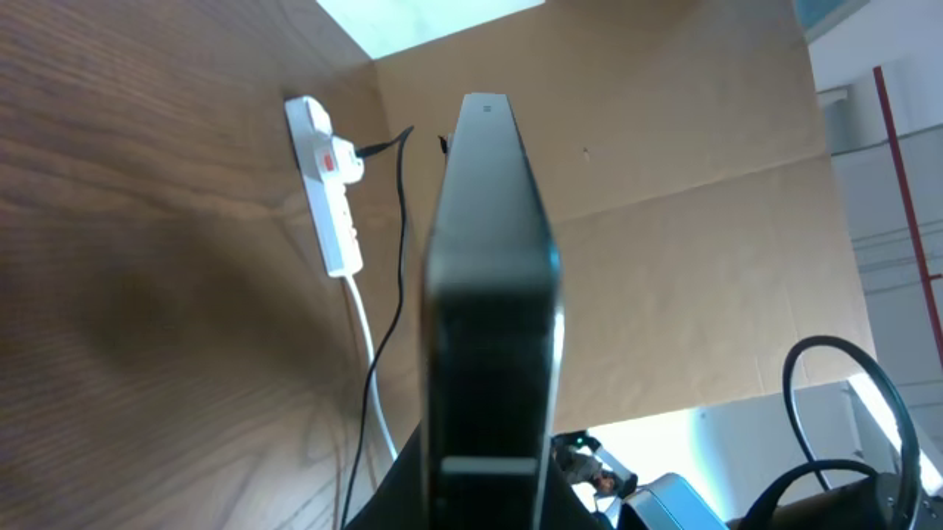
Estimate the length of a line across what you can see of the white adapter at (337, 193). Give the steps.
Physical size ≈ 20.2 cm
Opposite edges: (313, 99), (358, 270)
Size in pixels = sqrt((358 - 313)^2 + (270 - 99)^2) = 177 px
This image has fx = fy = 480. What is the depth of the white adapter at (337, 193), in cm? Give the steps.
Distance = focal length * physical size / size in pixels = 480 * 20.2 / 177 = 54.8 cm
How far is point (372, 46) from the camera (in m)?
0.918
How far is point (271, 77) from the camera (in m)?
0.519
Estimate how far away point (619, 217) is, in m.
0.919
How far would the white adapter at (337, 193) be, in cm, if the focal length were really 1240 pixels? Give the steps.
Distance = focal length * physical size / size in pixels = 1240 * 20.2 / 177 = 141.5 cm
